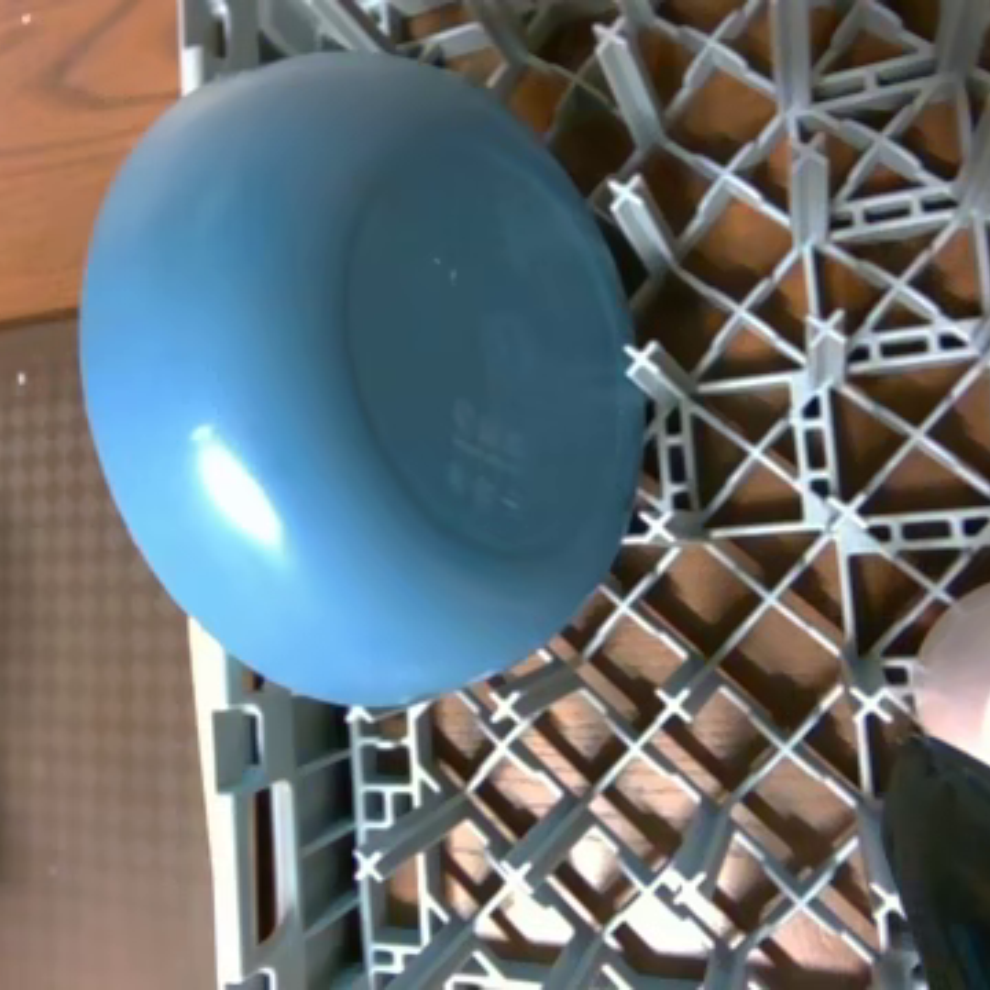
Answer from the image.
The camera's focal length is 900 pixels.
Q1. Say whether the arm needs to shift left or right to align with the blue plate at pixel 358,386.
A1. left

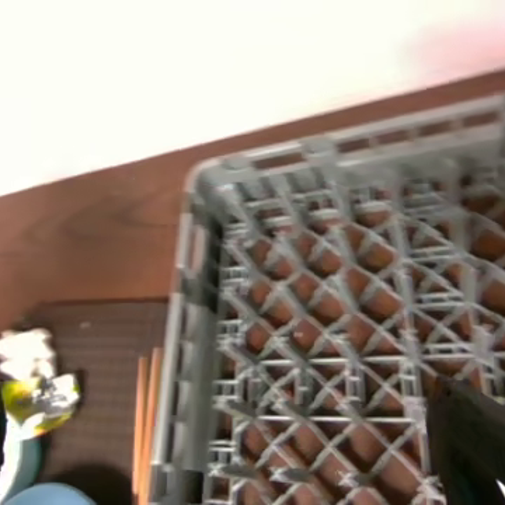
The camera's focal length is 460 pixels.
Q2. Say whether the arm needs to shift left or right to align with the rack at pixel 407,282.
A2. right

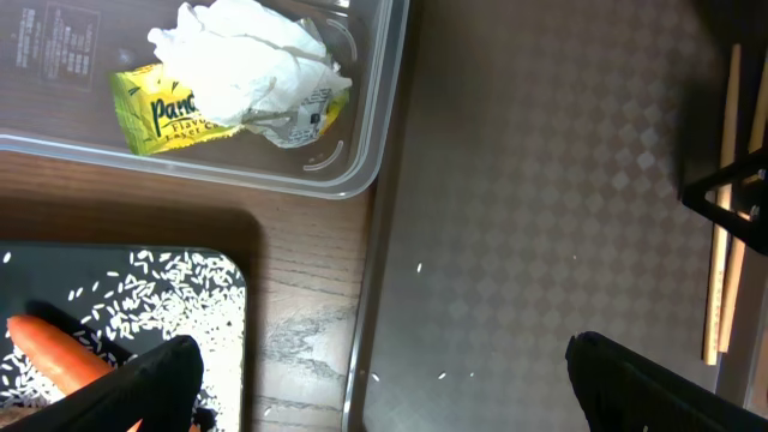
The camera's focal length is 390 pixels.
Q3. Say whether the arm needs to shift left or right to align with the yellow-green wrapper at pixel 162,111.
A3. left

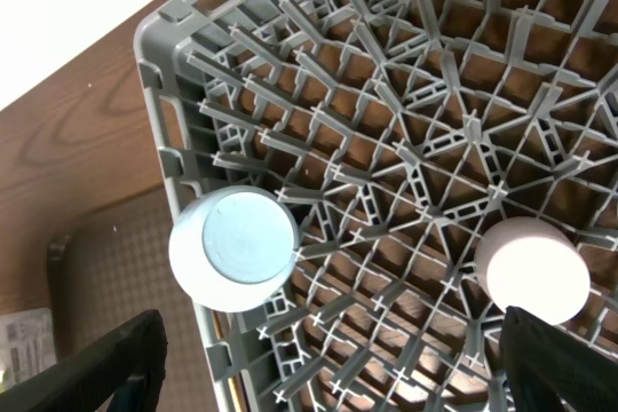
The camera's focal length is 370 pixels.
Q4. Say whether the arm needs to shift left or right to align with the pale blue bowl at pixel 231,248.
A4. left

